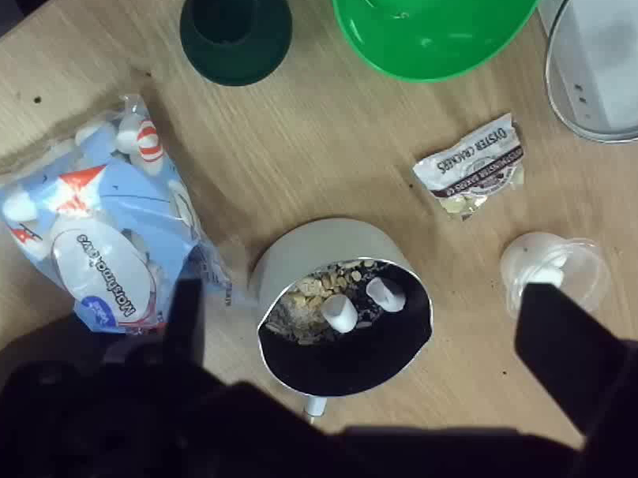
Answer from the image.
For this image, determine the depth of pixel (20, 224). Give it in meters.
0.433 m.
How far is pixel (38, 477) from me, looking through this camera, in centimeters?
7.9 cm.
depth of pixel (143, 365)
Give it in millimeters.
109 mm.
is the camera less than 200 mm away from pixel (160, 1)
No.
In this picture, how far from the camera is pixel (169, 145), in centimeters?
48.9 cm.
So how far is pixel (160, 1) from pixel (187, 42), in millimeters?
58 mm.
